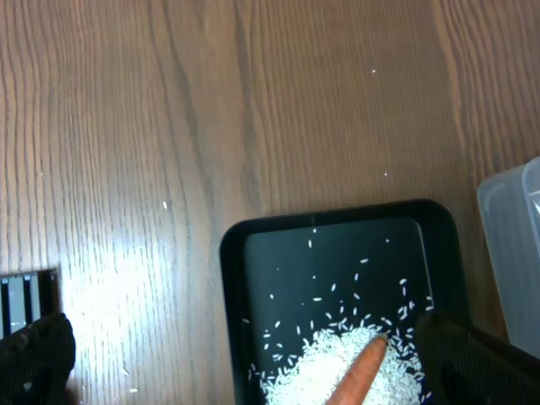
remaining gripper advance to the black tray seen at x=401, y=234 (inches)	8.1
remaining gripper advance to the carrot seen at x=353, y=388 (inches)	4.9
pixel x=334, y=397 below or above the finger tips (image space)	below
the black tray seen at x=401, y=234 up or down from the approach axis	down
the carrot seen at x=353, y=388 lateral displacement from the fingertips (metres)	0.089 right
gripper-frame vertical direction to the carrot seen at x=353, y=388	down
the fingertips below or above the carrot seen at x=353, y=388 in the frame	above
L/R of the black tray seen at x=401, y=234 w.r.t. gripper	right
